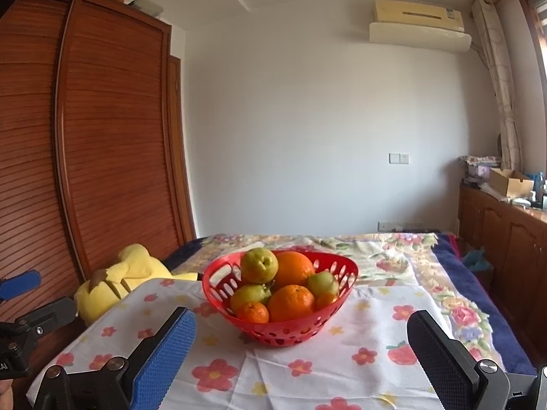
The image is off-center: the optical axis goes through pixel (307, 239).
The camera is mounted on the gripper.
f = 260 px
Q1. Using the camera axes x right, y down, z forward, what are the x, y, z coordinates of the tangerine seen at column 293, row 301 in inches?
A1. (-0.5, 3.6, 13.9)

